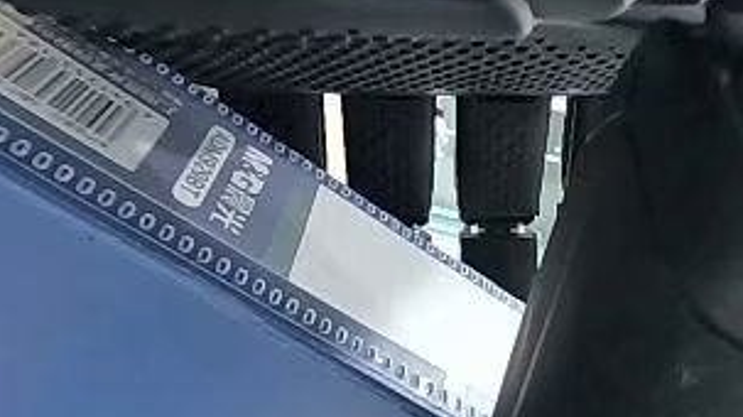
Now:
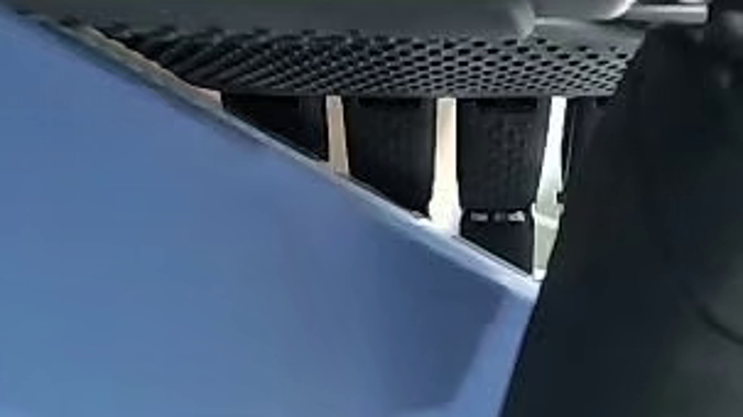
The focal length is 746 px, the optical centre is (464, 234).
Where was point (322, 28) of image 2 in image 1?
on the gripper
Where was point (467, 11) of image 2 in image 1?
on the gripper
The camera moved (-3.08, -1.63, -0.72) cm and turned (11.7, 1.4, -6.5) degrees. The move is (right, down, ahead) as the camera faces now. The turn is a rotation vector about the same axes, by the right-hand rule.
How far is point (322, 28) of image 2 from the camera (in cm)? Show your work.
Match in image 1: it moves with the camera, so can't triangulate
Depth ≈ 6.5 cm
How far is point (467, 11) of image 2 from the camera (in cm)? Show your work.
Match in image 1: it moves with the camera, so can't triangulate
Depth ≈ 6.0 cm
